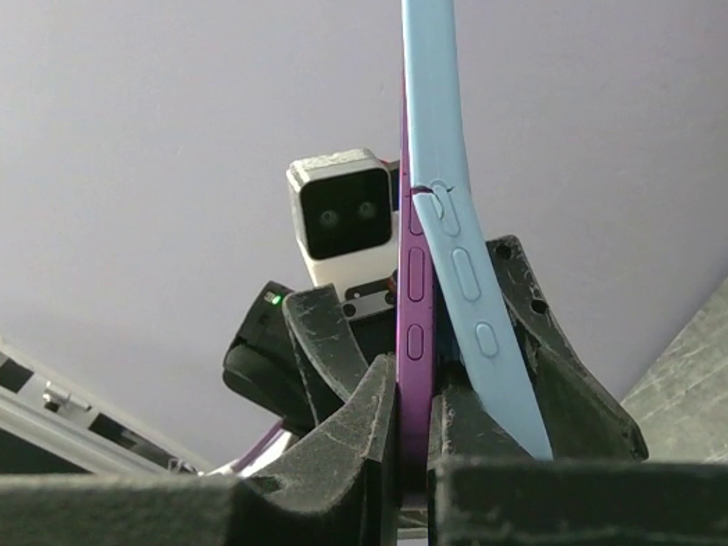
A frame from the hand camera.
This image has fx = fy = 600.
> Estimate the real-world distance between the point at x=2, y=304 and the point at x=325, y=261. Round it.
72 centimeters.
> Are the camera and the point at x=649, y=139 more than 30 centimeters apart? Reply YES or NO.
YES.
> Tell me how far into the scene the point at x=709, y=6 sits, measured from the camera. Round it.
61 centimeters.
> distance camera the point at x=36, y=364
Round it.
86 centimeters.
> Work out how far the point at x=2, y=304 is from the camera's viewpoint. Round it.
85 centimeters.
> What distance is the point at x=192, y=370 from the camera at? Round it.
83 centimeters.
> Tell me the distance between the camera and the point at x=325, y=261. Round it.
28 centimeters.
